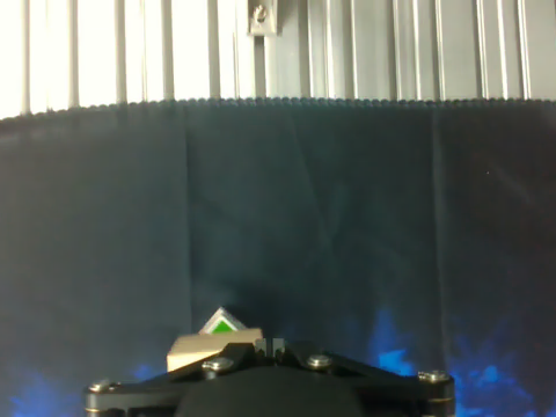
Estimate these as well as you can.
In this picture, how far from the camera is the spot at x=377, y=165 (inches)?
Maybe 18.1 in.
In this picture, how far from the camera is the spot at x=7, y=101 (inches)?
Maybe 17.3 in.
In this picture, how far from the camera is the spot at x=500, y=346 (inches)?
Maybe 18.1 in.
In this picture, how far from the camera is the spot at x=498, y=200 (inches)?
Maybe 18.3 in.
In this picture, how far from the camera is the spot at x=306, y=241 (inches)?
Maybe 17.8 in.
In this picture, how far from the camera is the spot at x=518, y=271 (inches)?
Maybe 18.2 in.
